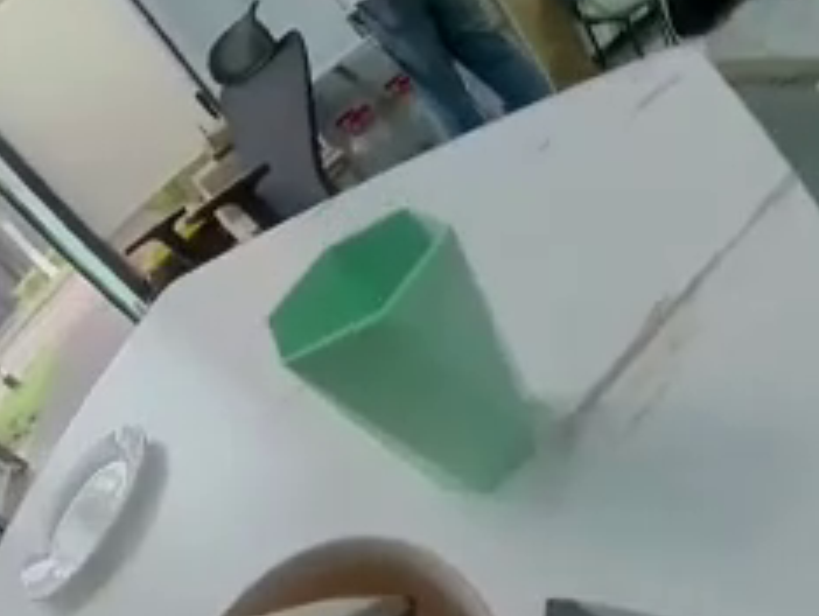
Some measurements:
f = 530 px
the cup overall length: 11 centimeters
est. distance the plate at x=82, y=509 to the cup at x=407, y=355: 39 centimeters
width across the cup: 5 centimeters
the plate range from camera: 36 centimeters
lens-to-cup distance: 15 centimeters
